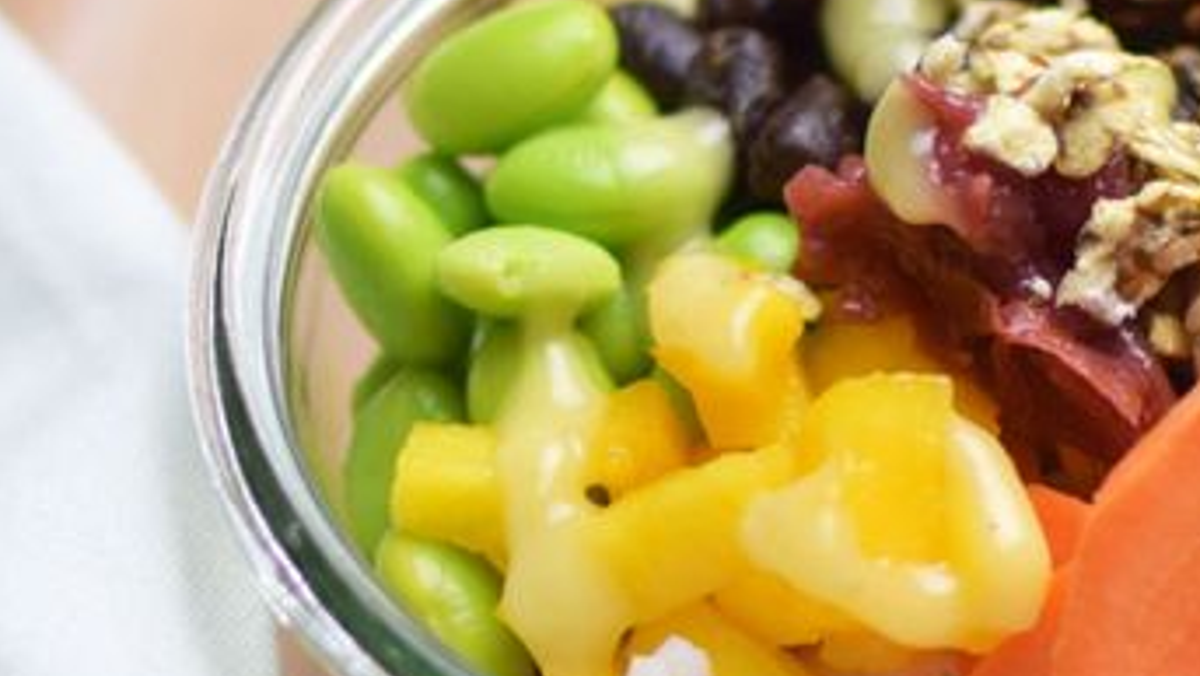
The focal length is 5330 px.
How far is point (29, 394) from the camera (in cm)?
40.3
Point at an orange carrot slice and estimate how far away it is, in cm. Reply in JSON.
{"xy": [1198, 600], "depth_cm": 36.7}
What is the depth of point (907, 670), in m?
0.373
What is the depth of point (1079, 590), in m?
0.366
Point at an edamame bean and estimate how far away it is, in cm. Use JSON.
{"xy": [617, 180], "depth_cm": 38.9}
